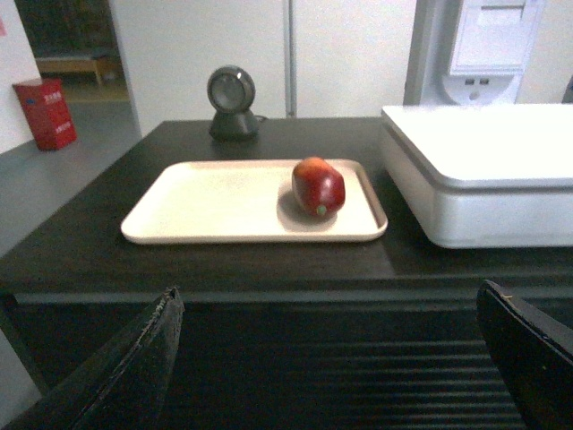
fingertip-to-beige tray located at column 207, row 202 lateral offset ... left by 123 mm
the dark red mango located at column 318, row 186 range from camera ... 402 mm
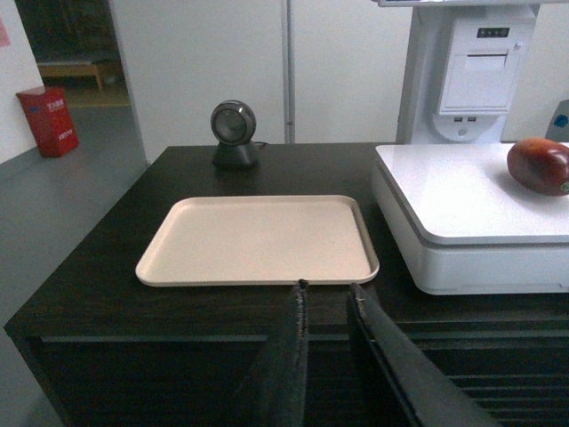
fingertip-to-dark red mango located at column 540, row 166 lateral offset ... right by 272 mm
the dark red mango located at column 540, row 166 range from camera ... 400 mm
